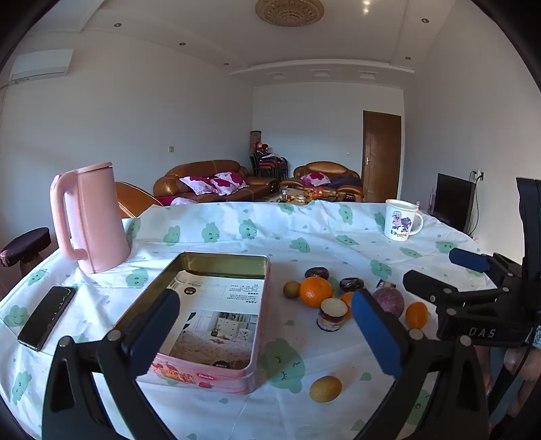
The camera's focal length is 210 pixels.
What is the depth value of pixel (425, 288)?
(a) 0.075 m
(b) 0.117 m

b

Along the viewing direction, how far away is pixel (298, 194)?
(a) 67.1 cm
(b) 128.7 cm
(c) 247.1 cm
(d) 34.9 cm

c

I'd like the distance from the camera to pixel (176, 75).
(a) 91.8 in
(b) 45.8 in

a

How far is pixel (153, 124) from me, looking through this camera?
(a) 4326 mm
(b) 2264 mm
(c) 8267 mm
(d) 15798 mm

b

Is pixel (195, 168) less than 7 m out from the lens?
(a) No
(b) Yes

b

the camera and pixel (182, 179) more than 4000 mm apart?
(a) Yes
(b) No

b

